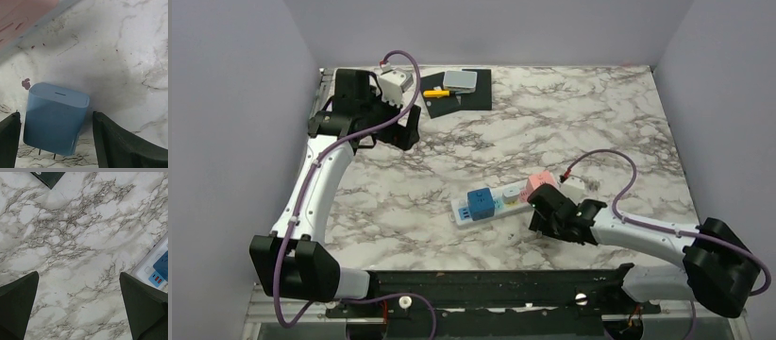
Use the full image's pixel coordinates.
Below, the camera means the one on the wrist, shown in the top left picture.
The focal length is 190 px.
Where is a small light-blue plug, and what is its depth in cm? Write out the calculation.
Location: (55, 118)
Endpoints: (44, 150), (62, 87)
Apparent size = sqrt((62 - 44)^2 + (150 - 87)^2) = 66 px
Real size: about 4.9 cm
Distance from the camera = focal length * real size / apparent size = 190 * 4.9 / 66 = 14.1 cm
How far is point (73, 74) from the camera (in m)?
0.144
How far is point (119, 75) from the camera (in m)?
0.138
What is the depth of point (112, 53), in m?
0.134
